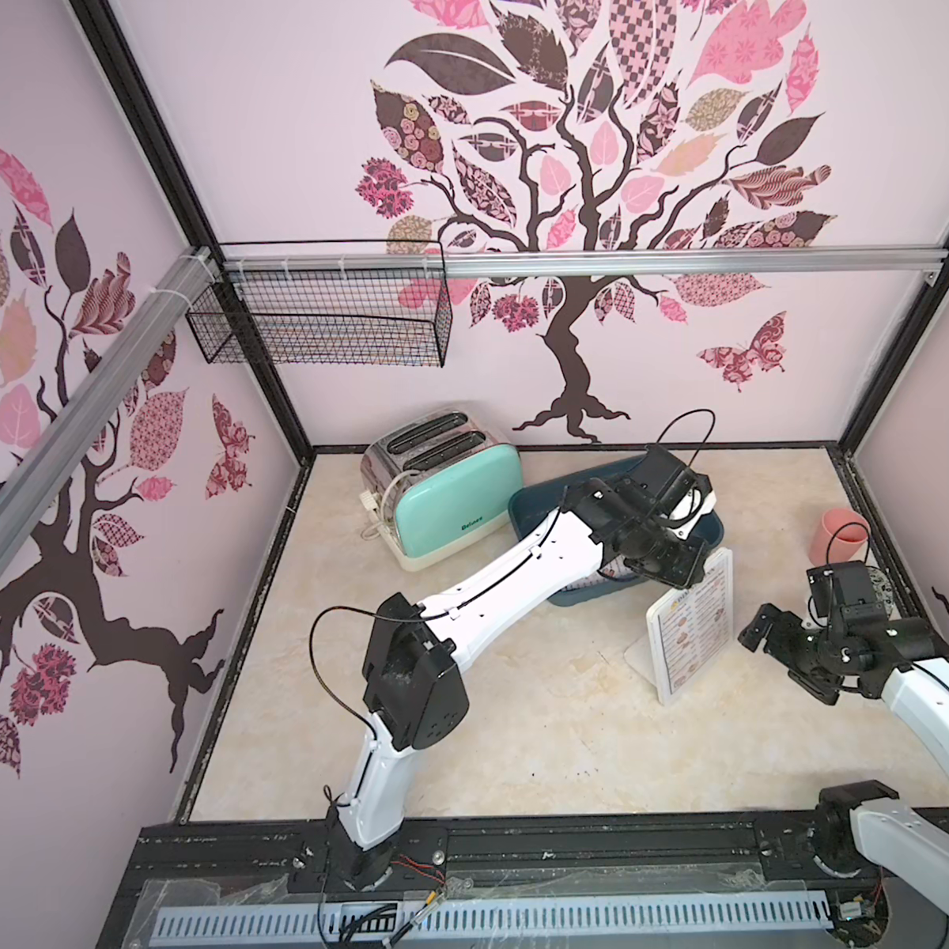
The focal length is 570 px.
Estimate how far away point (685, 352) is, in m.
1.119
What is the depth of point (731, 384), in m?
1.179
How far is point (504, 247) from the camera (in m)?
0.948
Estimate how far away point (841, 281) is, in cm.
101.8
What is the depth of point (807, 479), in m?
1.175
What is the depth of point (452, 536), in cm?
102.8
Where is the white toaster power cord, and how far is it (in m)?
(377, 529), 1.064 m
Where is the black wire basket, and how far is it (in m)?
(396, 316), 0.815 m
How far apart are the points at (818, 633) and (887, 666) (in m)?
0.150
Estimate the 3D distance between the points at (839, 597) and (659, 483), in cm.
24.2
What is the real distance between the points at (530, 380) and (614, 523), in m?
0.677
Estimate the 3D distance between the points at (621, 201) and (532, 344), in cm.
30.0
